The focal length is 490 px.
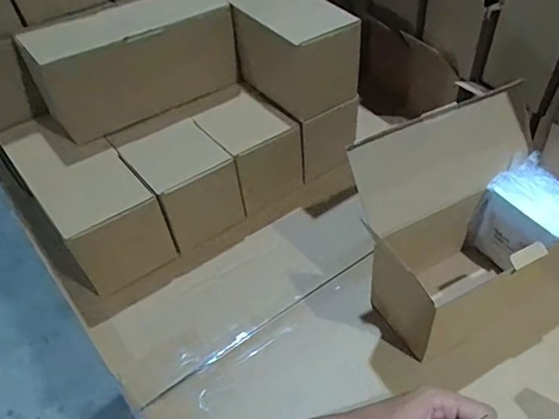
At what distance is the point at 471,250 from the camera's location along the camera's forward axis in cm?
54.0

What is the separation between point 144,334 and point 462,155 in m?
0.360

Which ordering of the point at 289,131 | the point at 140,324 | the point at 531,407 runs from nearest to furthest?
the point at 531,407 → the point at 140,324 → the point at 289,131

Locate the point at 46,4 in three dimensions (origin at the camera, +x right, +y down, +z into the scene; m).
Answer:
(-0.341, -0.300, 0.802)

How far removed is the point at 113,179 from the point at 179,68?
10.07 inches

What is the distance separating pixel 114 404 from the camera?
1.190m

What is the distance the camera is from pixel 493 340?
463 millimetres

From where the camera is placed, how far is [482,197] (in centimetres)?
49.6

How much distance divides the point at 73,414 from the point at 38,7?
2.905 feet

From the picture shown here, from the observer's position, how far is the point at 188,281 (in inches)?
21.63

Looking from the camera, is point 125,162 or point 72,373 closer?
point 125,162

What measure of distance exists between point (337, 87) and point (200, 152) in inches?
7.04

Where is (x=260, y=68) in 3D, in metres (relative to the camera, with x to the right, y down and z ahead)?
(-0.020, -0.168, 0.609)

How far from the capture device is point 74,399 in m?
1.215

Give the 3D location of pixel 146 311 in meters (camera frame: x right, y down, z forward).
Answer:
(-0.137, 0.108, 0.525)

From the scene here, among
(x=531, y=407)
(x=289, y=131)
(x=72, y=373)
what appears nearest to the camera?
(x=531, y=407)

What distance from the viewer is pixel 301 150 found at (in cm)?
61.7

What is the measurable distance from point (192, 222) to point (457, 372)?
32.4 cm

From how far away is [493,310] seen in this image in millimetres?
476

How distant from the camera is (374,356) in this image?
460 mm

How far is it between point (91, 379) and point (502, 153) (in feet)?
3.679

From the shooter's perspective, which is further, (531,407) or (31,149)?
(31,149)

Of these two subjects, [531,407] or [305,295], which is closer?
[531,407]
